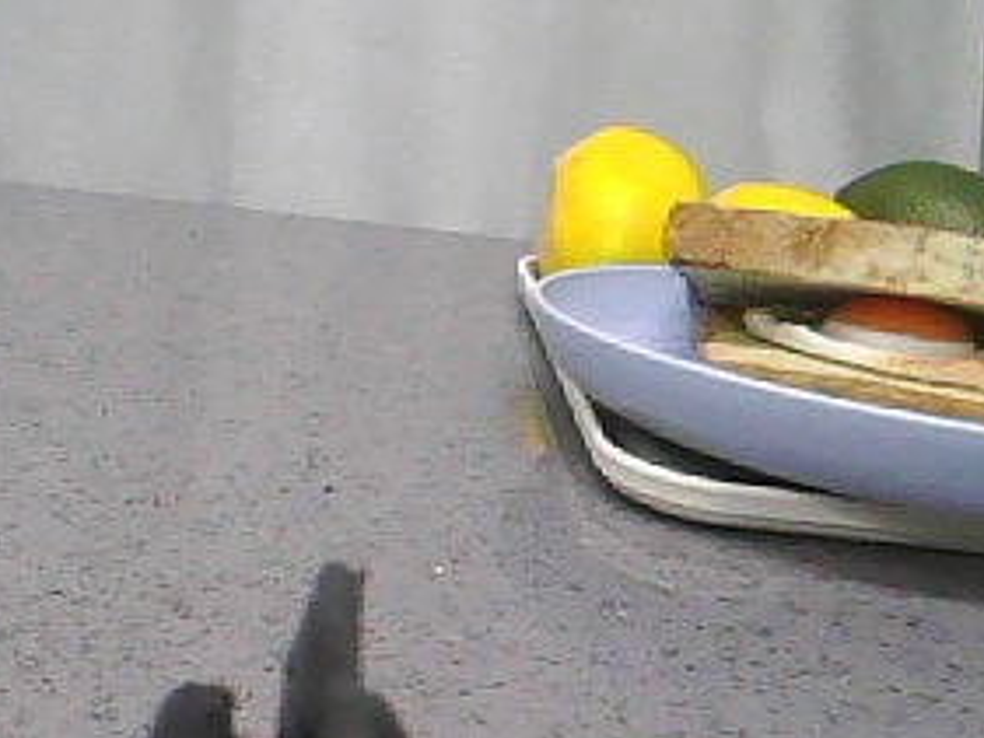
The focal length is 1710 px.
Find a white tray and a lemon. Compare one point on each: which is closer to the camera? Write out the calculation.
White tray: at (712, 491), depth ≈ 45.4 cm
Lemon: at (614, 194), depth ≈ 63.7 cm
Compare the depths: 45.4 < 63.7
Answer: white tray
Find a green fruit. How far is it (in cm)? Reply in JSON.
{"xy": [947, 194], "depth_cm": 64.9}
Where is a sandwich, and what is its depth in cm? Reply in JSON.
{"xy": [922, 313], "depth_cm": 50.0}
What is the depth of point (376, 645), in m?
0.37
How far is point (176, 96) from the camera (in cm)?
77.0
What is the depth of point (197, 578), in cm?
39.8
